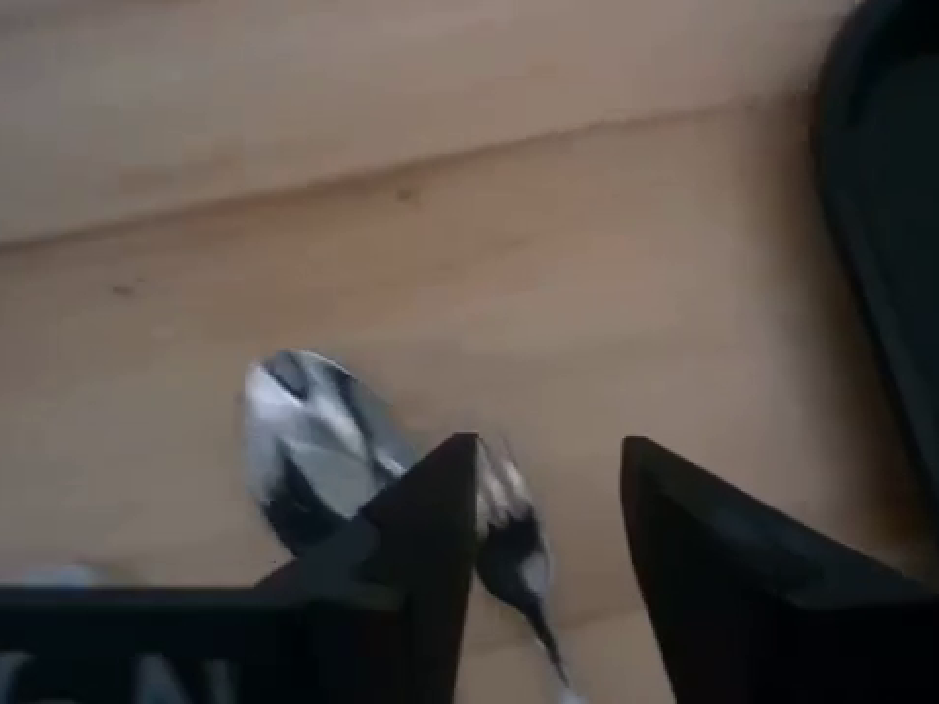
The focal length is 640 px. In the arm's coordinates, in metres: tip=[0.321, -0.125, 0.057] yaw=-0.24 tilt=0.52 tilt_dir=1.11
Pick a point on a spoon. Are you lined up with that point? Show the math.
Spoon: at (312, 460)
Spot straight below the gripper: (506, 463)
Gap right in the picture ≈ -0.051 m
Gap up in the picture ≈ 0.001 m
Picture right, in the arm's axes = (cos(yaw), sin(yaw)) = (cos(-0.24), sin(-0.24)) = (0.971, -0.238)
Picture up, in the arm's axes = (-sin(yaw), cos(yaw)) = (0.238, 0.971)
Move = gap right × picture right + gap up × picture up = -0.051 × (0.971, -0.238) + 0.001 × (0.238, 0.971) = (-0.049, 0.013) m
Target = tip + move = (0.321, -0.125) + (-0.049, 0.013) = (0.272, -0.112) m
Length of the move = √((-0.049)² + 0.013²) = 0.051 m
Lined up (within 0.02 m)? 0.051 ≥ 0.02, so no
